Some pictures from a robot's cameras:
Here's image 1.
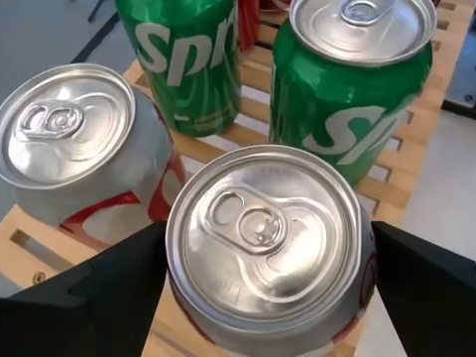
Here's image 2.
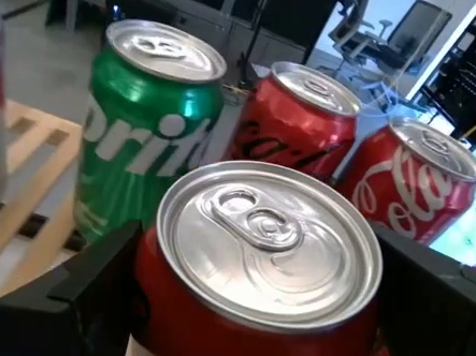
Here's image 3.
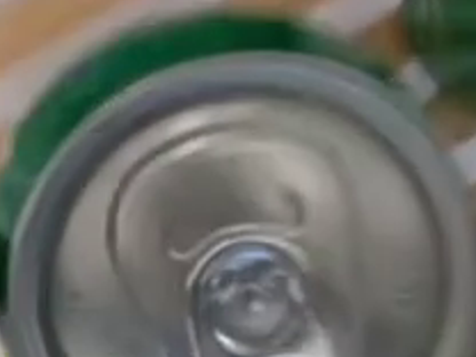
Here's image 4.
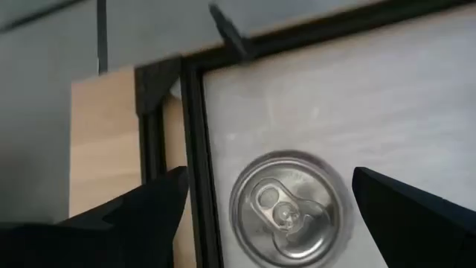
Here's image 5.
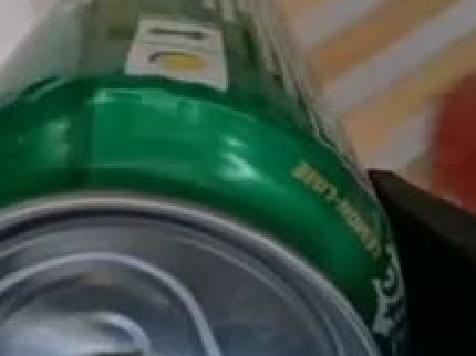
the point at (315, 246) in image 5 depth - 80 mm
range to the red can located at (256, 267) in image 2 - 76 mm
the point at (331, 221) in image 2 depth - 93 mm
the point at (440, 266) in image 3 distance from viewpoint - 87 mm
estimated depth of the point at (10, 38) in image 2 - 2179 mm
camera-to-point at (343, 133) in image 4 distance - 233 mm
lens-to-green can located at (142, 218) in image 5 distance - 73 mm
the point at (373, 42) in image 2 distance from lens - 3642 mm
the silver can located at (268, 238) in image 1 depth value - 87 mm
